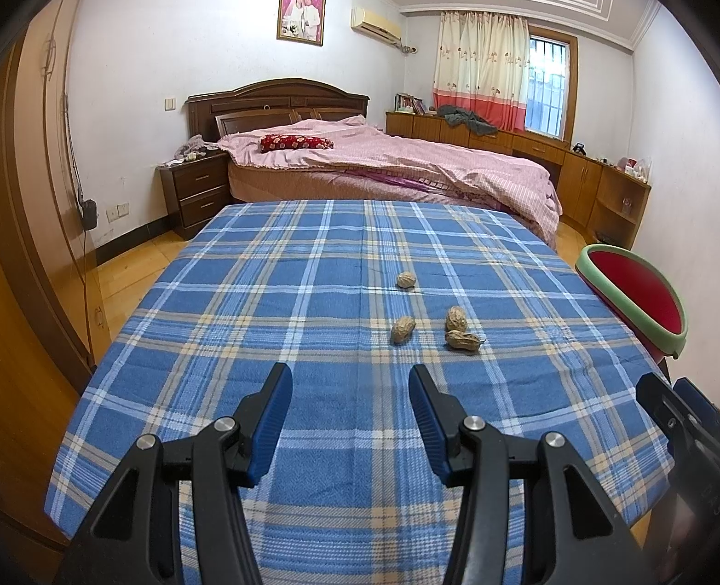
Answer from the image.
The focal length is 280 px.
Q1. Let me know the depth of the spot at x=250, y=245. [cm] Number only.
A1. 34.4

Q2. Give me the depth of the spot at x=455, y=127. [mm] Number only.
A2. 2787

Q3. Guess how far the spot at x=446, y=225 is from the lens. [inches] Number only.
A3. 16.6

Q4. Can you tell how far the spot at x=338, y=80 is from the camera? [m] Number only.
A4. 2.383

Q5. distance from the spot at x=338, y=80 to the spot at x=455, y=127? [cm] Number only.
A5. 143.0

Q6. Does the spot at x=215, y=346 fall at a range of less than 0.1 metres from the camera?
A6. Nope

